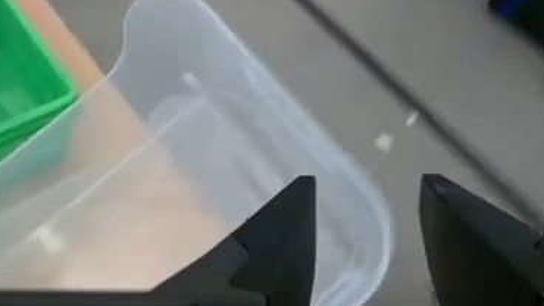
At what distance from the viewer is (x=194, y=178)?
1.071ft

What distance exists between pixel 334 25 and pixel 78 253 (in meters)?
1.616

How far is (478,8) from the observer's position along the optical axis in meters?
1.987

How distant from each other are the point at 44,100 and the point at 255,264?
0.277m

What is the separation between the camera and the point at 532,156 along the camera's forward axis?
161.6cm

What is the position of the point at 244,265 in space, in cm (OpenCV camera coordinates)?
(-0.3, 1.5, 6.6)

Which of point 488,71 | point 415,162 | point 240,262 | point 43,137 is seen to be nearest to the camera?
point 240,262

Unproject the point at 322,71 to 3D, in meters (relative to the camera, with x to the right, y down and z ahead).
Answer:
(0.179, -0.286, 1.635)

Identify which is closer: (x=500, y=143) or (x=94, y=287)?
(x=94, y=287)

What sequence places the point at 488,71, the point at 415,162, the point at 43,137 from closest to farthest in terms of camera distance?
the point at 43,137 < the point at 415,162 < the point at 488,71

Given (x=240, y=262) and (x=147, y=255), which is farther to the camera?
(x=147, y=255)

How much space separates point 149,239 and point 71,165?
7.0 cm

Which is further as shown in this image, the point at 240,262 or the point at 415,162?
the point at 415,162

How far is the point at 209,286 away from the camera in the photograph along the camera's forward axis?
61 mm

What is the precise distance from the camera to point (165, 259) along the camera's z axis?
0.977 feet

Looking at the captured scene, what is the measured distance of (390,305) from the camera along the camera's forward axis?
4.131 feet

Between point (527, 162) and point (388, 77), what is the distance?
22.55 inches

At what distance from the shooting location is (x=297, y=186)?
98 mm

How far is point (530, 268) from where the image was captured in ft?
0.203

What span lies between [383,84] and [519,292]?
1.662 m

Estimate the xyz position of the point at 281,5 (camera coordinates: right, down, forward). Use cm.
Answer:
(3.8, -55.9, 176.2)

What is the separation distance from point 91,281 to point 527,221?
59.44 inches

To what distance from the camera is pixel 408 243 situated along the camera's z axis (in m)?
1.363
